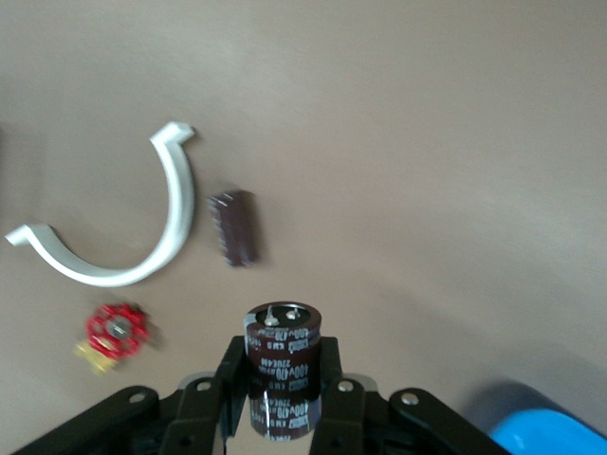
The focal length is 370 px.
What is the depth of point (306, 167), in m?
0.30
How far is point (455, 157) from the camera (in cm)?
28.5
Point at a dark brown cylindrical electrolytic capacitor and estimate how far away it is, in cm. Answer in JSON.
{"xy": [281, 329], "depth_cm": 13.2}
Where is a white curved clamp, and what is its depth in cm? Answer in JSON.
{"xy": [167, 141], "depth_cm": 29.5}
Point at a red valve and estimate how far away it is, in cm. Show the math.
Location: (117, 331)
Edge pixels: (113, 305), (121, 357)
Span in the image = sqrt((121 - 113)^2 + (357 - 305)^2) = 53 px
Actual span ≈ 4.8 cm
Distance = focal length * actual span / span in the image = 370 * 4.8 / 53 = 33.5 cm
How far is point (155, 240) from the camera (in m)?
0.34
